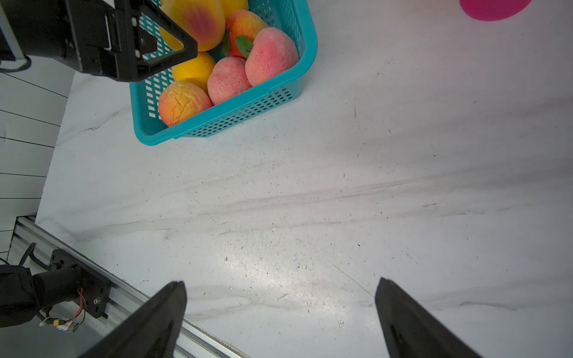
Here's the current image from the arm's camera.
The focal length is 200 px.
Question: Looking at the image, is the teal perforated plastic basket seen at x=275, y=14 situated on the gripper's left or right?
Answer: Left, as far as I can tell.

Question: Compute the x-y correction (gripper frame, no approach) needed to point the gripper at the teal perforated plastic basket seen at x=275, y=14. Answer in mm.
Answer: Move the gripper 12 mm left and 172 mm up.

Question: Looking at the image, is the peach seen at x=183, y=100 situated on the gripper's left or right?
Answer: Left, as far as I can tell.

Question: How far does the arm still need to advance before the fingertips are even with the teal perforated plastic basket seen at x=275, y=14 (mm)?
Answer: Looks like 369 mm.

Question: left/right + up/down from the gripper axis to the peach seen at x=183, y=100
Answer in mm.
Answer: Aligning the claw with the peach seen at x=183, y=100 in the gripper's own frame takes 133 mm left and 56 mm up.

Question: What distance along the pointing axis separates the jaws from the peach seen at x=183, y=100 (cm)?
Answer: About 22.5 cm.

